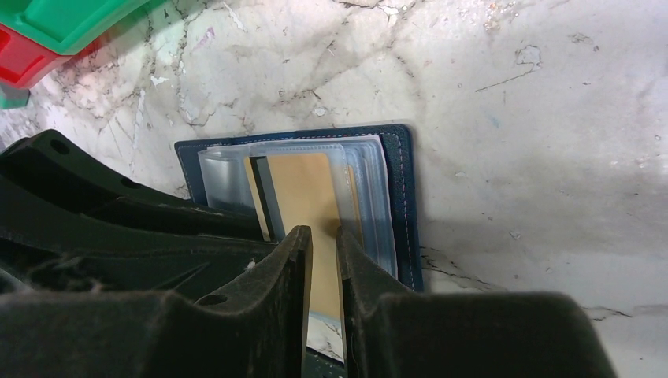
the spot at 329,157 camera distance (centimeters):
14.6
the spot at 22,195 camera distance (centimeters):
12.7
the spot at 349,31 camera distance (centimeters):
13.1
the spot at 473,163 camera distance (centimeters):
12.1
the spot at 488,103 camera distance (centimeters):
11.1
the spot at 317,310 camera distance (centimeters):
18.6
